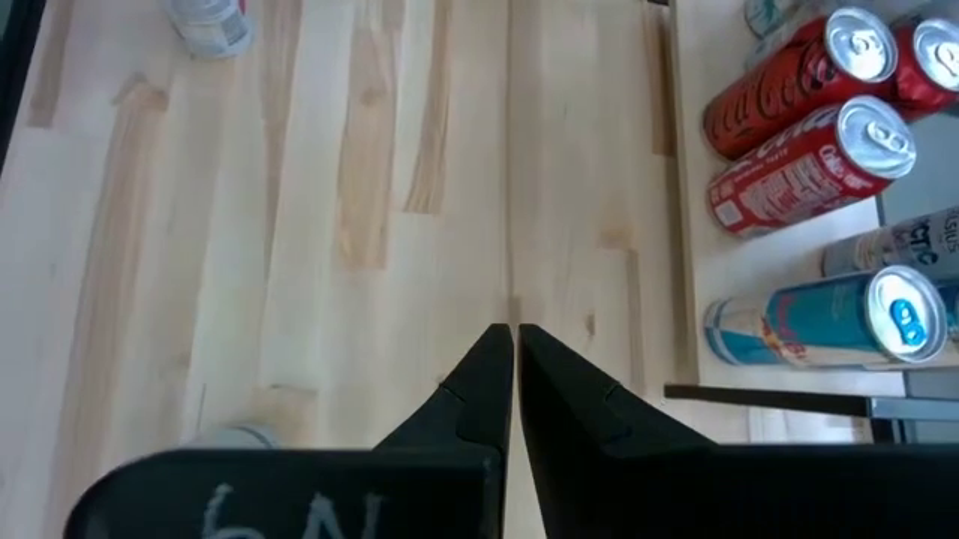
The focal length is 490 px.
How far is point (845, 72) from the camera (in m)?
0.31
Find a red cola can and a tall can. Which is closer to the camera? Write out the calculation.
Red cola can: pixel (836, 157), depth ≈ 29.6 cm
Tall can: pixel (857, 321), depth ≈ 26.1 cm
Comparison: 26.1 < 29.6
Closer to the camera: tall can
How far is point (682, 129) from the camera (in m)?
0.43
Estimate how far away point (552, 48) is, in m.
0.47
